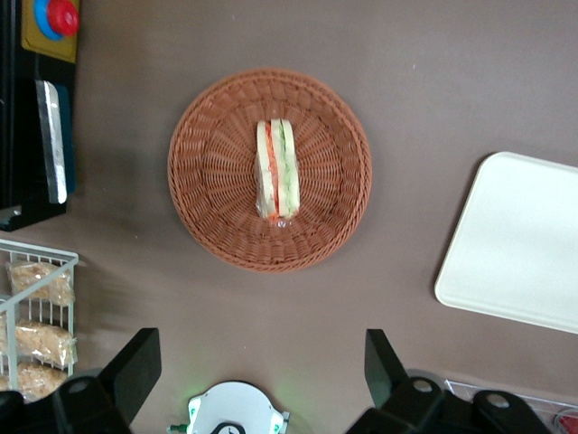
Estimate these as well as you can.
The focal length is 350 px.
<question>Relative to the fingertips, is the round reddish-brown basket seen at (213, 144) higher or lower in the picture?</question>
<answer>Higher.</answer>
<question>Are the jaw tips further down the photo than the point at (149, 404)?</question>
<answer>No.</answer>
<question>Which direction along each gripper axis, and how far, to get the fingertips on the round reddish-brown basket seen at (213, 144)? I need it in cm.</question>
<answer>Left 10.6 centimetres, then up 10.7 centimetres, then forward 40.0 centimetres.</answer>
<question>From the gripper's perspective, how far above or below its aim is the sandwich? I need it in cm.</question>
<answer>Up 6.1 centimetres.</answer>
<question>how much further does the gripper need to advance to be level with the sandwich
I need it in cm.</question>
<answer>30.7 centimetres.</answer>
